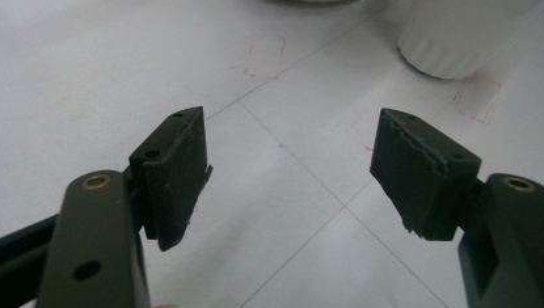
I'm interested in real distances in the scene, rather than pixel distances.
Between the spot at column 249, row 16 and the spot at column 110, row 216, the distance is twenty centimetres.
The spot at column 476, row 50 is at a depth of seventeen centimetres.
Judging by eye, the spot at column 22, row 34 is twenty centimetres from the camera.
